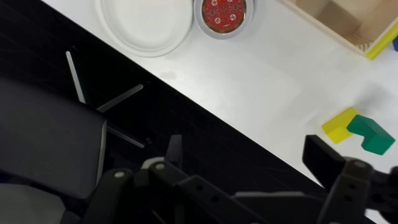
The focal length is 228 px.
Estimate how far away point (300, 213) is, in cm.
8.5
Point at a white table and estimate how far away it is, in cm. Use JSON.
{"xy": [248, 84], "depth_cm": 39.4}
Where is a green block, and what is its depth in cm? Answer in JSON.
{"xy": [373, 132], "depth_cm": 32.7}
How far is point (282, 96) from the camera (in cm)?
39.8
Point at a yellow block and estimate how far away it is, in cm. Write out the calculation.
Pixel: (339, 124)
Edges: (336, 115), (349, 135)
Size in the image = √((349 - 336)² + (135 - 115)²) = 24 px
True size ≈ 4.0 cm
Distance from the camera = focal length · true size / size in the image = 228 · 4.0 / 24 = 38.0 cm
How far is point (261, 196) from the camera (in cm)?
9.6
